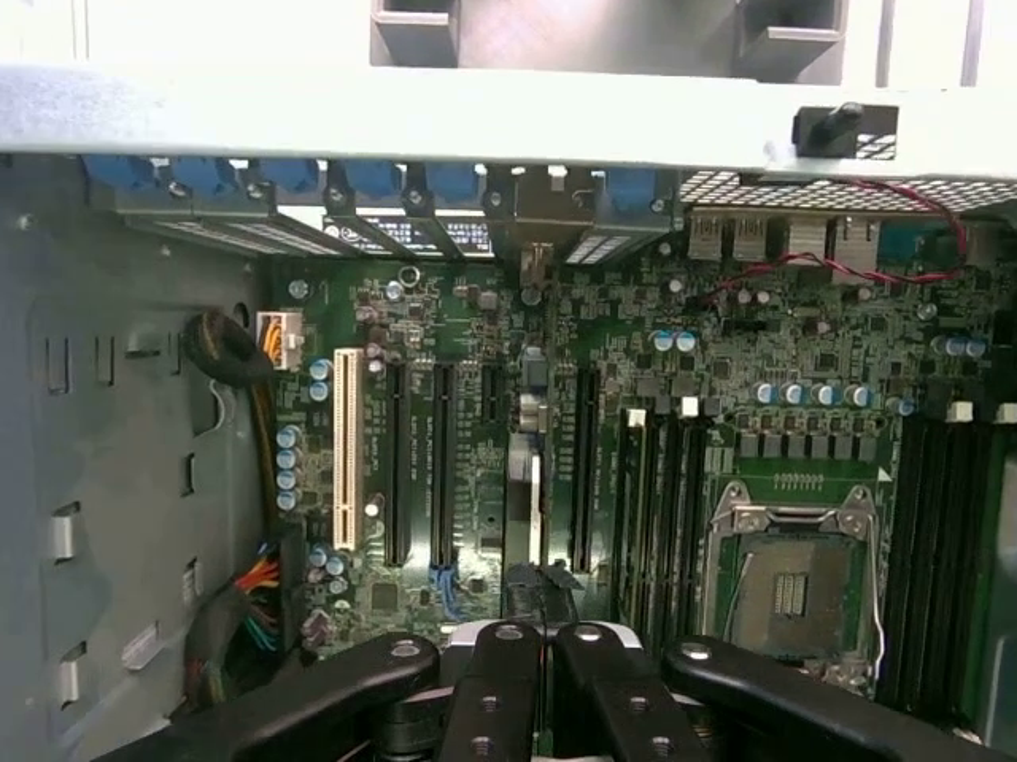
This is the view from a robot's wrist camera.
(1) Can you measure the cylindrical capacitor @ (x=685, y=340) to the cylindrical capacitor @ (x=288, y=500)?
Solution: 18.3 cm
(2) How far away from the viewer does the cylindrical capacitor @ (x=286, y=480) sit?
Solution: About 26.8 cm.
